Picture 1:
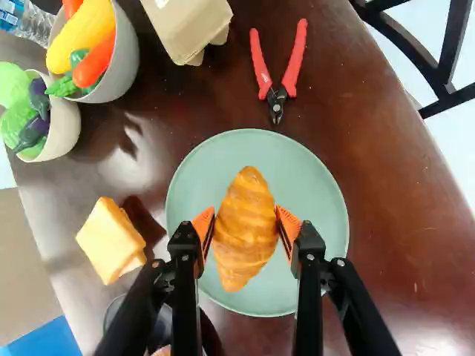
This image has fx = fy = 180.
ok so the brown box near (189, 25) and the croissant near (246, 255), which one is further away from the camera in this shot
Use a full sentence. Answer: Comparing the brown box near (189, 25) with the croissant near (246, 255), the object at greater depth is the brown box.
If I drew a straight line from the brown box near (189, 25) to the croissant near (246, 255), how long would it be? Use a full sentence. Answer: The Euclidean distance from the brown box near (189, 25) to the croissant near (246, 255) measures 26cm.
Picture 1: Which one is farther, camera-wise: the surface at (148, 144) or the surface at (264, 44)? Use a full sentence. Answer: Given the surface at (148, 144) and the surface at (264, 44), the farther one from the lens is the surface at (148, 144).
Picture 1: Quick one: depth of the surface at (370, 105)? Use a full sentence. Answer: The camera's distance to the surface at (370, 105) comes out to 20cm.
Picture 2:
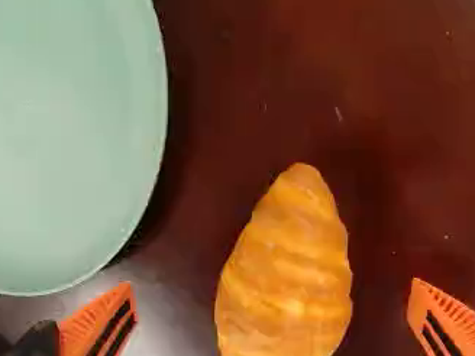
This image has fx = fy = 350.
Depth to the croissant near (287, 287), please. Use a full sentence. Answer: The camera's distance to the croissant near (287, 287) comes out to 15cm.
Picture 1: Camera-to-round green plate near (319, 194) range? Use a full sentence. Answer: The camera is separated from the round green plate near (319, 194) by 21cm.
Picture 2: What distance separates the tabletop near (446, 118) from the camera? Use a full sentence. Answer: By my estimate, the tabletop near (446, 118) is 16cm from the camera.
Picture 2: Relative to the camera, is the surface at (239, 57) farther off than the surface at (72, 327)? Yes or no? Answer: yes
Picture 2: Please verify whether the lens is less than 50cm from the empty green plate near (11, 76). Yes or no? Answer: yes
